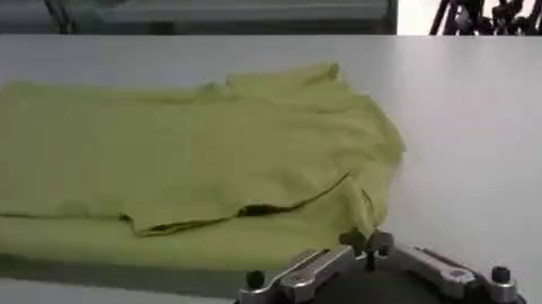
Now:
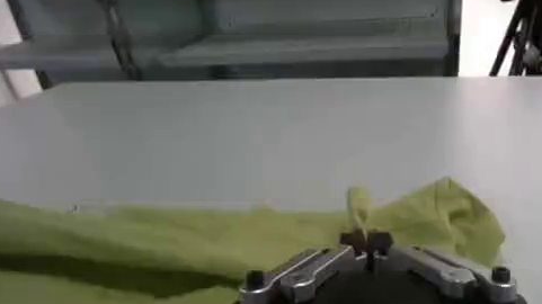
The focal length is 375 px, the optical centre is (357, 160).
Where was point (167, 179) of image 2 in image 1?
[126, 119]
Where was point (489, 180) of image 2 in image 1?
[395, 114]
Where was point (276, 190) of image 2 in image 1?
[224, 125]
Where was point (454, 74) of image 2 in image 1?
[394, 33]
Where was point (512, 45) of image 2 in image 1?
[448, 7]
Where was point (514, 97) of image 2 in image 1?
[429, 52]
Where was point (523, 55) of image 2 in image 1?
[456, 17]
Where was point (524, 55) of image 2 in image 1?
[457, 17]
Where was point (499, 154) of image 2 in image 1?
[407, 96]
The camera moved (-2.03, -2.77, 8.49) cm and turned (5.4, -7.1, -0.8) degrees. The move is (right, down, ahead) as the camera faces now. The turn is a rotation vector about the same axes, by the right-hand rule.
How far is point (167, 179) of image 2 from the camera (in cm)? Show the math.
Same point in image 1: (126, 119)
Lens distortion: small
Corrected for the turn = (126, 119) rotated by (-5.4, 7.1, 0.8) degrees = (187, 153)
Parallax in y = 153 − 179 = -26 px
Pixels from centre = 153 − 160 = -7 px
Depth = (focal length × move down − pixels from centre × move ahead) ÷ parallax = (375 × (-2.77) − (-7) × 8.49) ÷ (-26) = (-1038.75 − (-59.43)) ÷ (-26) = -979.32 ÷ (-26) = 37.7 cm
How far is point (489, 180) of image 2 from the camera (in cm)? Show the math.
Same point in image 1: (395, 114)
Lens distortion: small
Corrected for the turn = (395, 114) rotated by (-5.4, 7.1, 0.8) degrees = (443, 150)
Parallax in x = 443 − 489 = -46 px
Pixels from centre = 443 − 357 = 86 px
Depth = (focal length × move right − pixels from centre × move ahead) ÷ parallax = (375 × (-2.03) − 86 × 8.49) ÷ (-46) = (-761.25 − 730.14) ÷ (-46) = -1491.39 ÷ (-46) = 32.4 cm
